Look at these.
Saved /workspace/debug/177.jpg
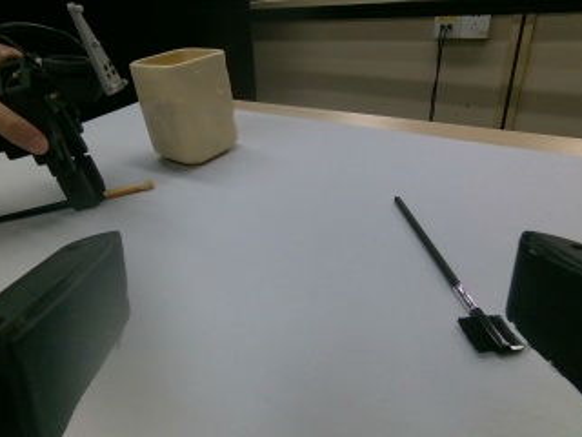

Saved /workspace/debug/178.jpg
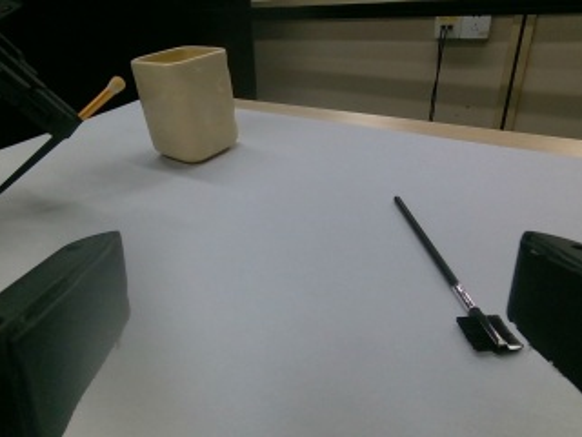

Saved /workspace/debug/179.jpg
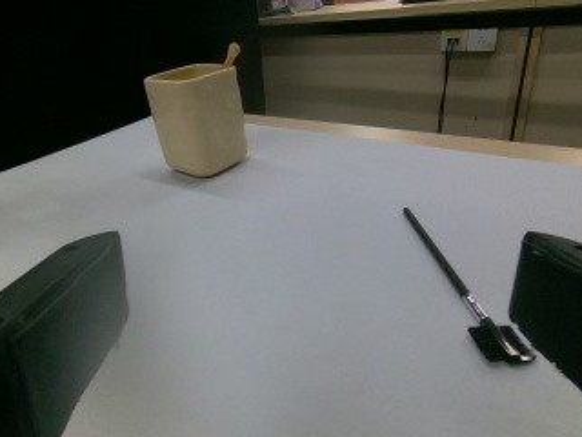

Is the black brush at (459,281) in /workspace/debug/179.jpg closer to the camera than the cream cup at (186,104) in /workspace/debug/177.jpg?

Yes

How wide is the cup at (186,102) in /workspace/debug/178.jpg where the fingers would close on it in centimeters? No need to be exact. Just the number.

10

